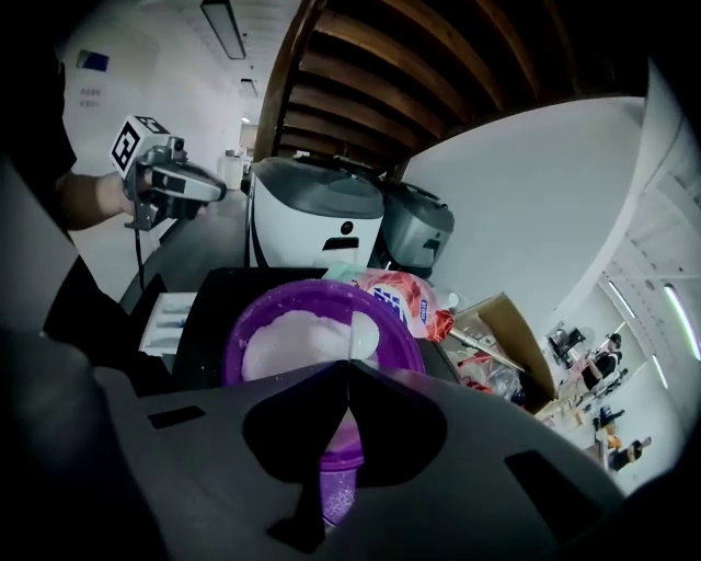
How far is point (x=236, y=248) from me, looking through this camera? 176cm
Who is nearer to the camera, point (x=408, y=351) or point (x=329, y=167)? Point (x=408, y=351)
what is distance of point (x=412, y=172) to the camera 143cm
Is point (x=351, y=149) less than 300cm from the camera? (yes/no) Yes
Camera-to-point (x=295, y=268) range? 43cm
